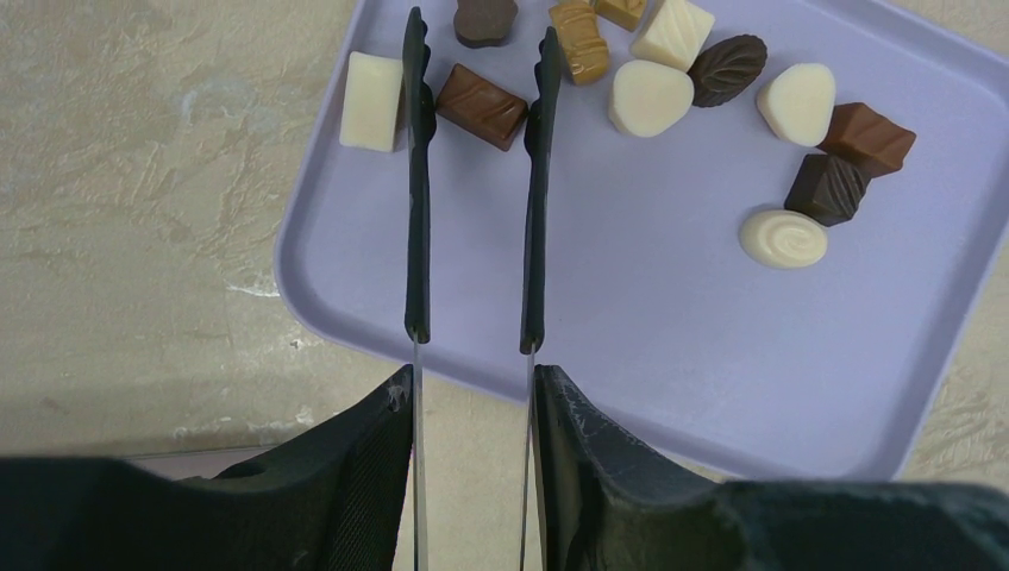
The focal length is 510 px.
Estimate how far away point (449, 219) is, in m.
0.224
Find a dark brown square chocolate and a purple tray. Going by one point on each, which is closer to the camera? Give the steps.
Dark brown square chocolate: at (832, 181), depth: about 22.2 cm
Purple tray: at (769, 369), depth: about 24.5 cm
Compare the depths: 22.2 < 24.5
Closer to the camera: dark brown square chocolate
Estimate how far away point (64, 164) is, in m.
0.210
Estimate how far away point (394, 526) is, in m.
0.107
